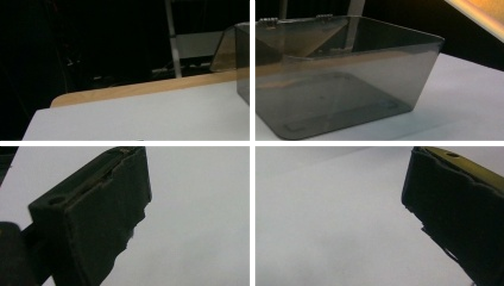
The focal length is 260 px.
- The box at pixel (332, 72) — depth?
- I'd estimate 26.8 centimeters.
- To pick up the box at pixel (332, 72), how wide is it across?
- I'd estimate 26.1 centimeters.
